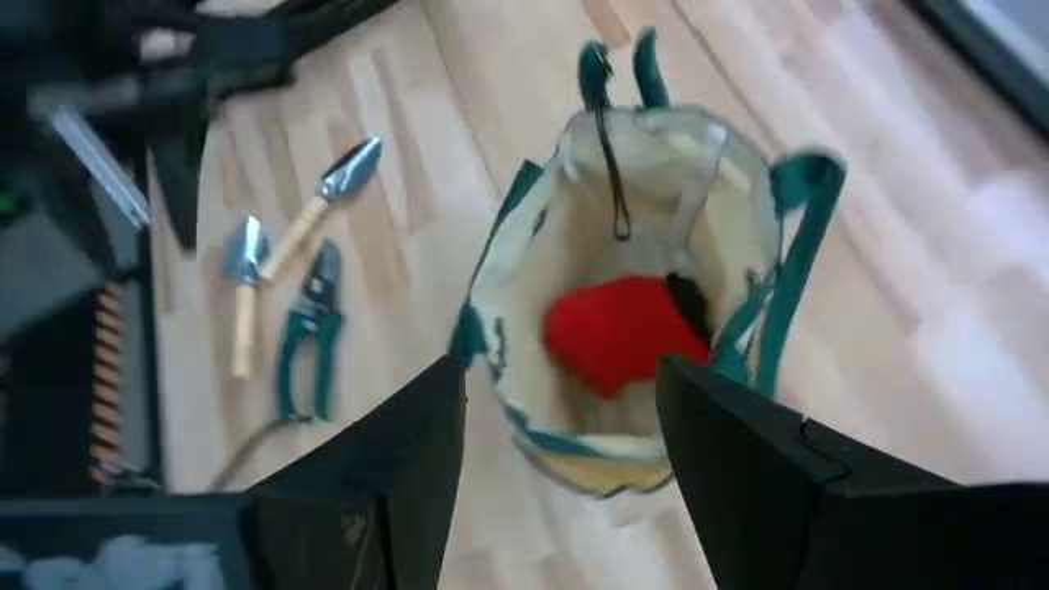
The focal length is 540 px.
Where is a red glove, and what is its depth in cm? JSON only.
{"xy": [613, 325], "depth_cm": 33.2}
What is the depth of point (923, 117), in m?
0.379
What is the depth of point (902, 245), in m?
0.356
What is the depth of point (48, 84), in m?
0.232
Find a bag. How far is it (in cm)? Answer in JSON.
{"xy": [658, 199], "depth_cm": 34.9}
